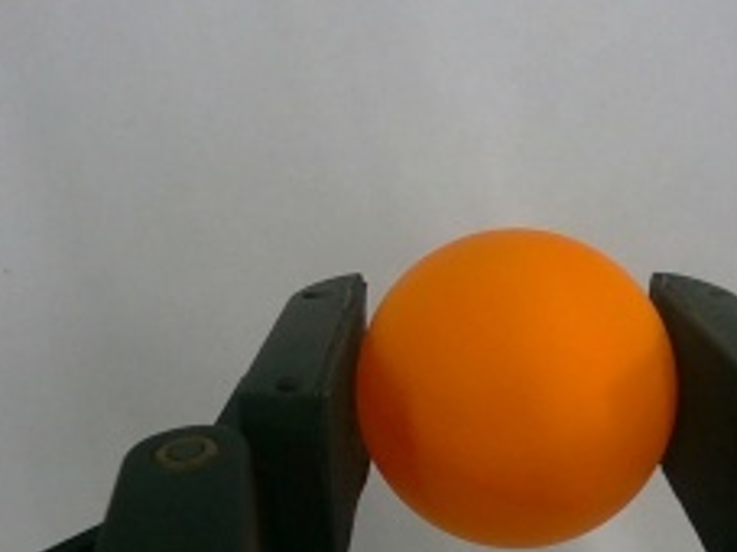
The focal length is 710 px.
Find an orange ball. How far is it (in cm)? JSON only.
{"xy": [517, 378], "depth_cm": 8.6}
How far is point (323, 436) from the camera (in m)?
0.08
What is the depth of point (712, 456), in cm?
8.6
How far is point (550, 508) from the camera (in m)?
0.09
